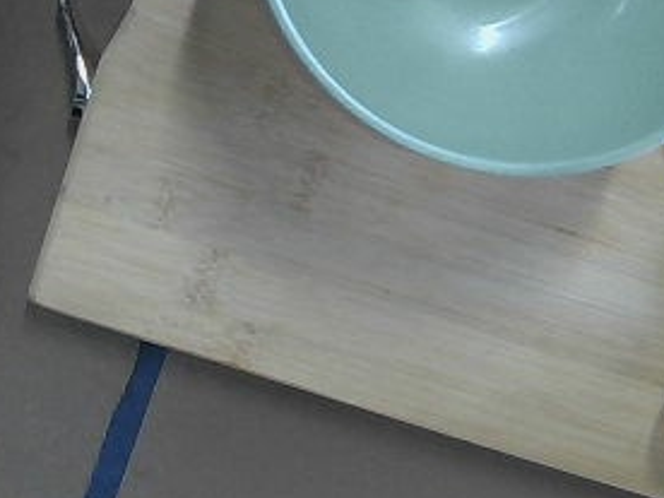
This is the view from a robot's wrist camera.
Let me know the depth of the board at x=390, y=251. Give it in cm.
34.7 cm
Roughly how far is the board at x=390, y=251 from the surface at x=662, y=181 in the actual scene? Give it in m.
0.087 m
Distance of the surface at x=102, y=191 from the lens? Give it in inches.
13.0 in
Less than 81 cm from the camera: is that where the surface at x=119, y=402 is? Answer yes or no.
Yes
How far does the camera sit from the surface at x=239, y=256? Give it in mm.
340 mm
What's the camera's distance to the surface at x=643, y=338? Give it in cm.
36.4 cm
